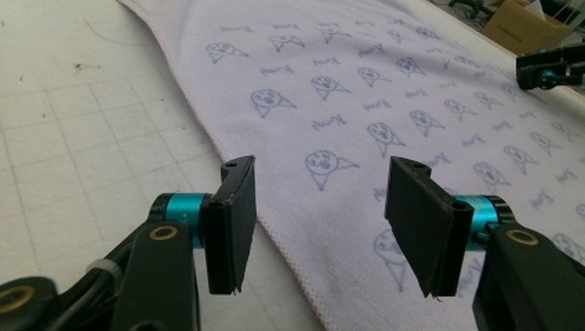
does the camera sit more than 16 centimetres from the cloth at (387,90)
yes
Which is closer: point (293,213), point (100,308)? Answer in a sentence.
The nearer one is point (100,308).
Nearer to camera: point (349,269), or point (512,102)? Tell me briefly.
point (349,269)
In three-dimensional space, how far apart are point (130,51) and point (170,109)? Tell me briefly.
Best guess: 6.1 centimetres.
From the camera's viewpoint, is point (159,243) closer in than point (130,51)?
yes
how far apart point (100,308) and the cloth at (387,90)
Tell me briefly.
24.4 centimetres or so.
What is the distance between the camera and point (170,109)? Tell me briefly.
Looks like 16.7 centimetres.
How far is point (159,243) from point (293,213)? Answer in a sentence.
They're about 8.6 centimetres apart.
